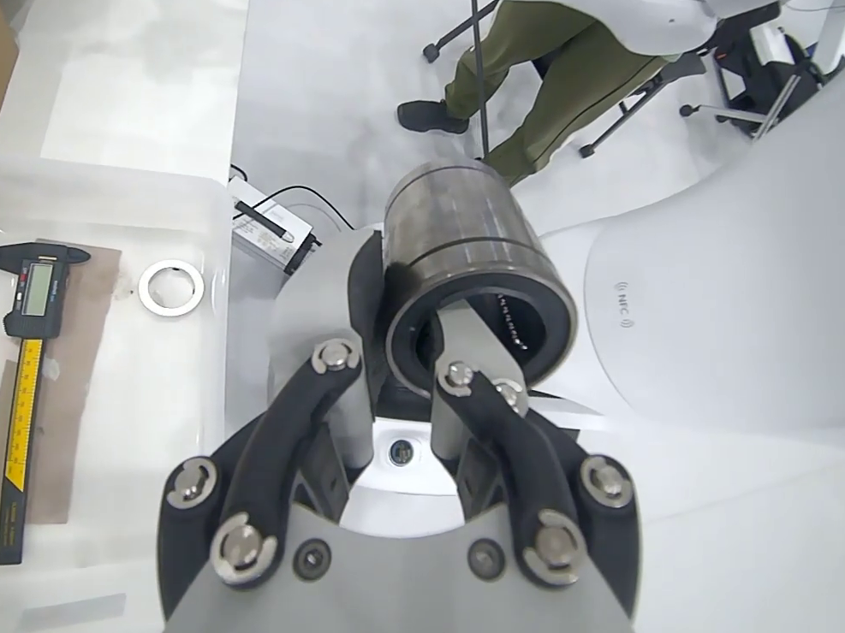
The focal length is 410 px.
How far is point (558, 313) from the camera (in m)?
0.116
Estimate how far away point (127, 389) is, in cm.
32.6
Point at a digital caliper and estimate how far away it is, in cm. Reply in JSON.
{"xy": [26, 364], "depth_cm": 29.1}
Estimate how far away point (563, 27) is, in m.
0.900
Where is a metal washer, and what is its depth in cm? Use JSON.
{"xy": [145, 288], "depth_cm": 33.6}
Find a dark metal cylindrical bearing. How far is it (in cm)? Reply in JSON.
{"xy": [468, 244], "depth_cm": 11.5}
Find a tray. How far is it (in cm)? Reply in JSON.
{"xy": [68, 176], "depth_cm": 27.2}
